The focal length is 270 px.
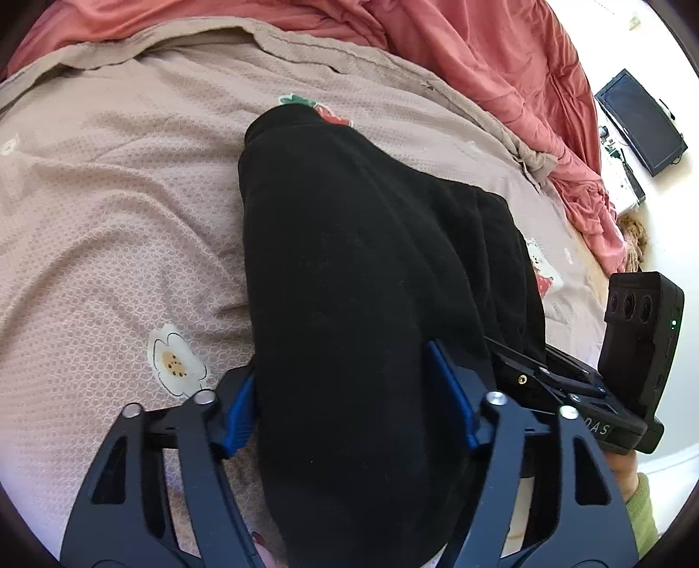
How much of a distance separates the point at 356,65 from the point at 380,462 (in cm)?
38.2

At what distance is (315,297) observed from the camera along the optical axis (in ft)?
0.30

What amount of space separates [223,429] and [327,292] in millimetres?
57

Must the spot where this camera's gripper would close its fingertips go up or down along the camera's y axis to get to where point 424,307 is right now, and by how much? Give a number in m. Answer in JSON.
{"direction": "up", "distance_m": 0.023}

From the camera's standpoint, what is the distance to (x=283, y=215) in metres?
0.10

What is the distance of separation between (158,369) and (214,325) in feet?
0.12

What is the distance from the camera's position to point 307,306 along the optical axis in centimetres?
9.1

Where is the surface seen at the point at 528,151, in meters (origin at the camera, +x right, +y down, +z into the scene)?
(0.373, -0.265, 0.421)

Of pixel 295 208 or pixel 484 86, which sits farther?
pixel 484 86

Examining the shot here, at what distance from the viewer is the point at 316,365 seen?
0.276ft

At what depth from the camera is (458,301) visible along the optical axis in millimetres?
114

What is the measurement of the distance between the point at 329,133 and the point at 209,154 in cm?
8.5

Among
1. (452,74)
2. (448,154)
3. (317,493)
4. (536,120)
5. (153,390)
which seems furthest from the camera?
(536,120)

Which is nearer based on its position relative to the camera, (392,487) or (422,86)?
(392,487)

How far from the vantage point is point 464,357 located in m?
0.11

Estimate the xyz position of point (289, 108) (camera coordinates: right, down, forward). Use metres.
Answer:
(-0.036, -0.105, 0.139)

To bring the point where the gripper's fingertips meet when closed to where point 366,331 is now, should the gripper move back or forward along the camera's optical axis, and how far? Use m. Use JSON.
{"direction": "back", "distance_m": 0.040}

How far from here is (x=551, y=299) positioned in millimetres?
269

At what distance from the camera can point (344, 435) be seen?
7.5 cm

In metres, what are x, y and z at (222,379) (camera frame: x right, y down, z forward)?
(-0.046, 0.037, 0.086)

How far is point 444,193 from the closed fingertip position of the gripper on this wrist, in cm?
10.4

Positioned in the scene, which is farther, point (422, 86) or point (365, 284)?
point (422, 86)

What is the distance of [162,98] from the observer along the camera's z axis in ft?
0.46

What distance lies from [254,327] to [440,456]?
0.294 feet

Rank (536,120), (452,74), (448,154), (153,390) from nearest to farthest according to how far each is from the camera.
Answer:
1. (153,390)
2. (448,154)
3. (452,74)
4. (536,120)

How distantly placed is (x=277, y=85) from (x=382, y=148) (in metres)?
0.12

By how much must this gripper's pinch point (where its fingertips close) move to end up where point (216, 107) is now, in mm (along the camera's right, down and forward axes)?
(-101, -166, 26)
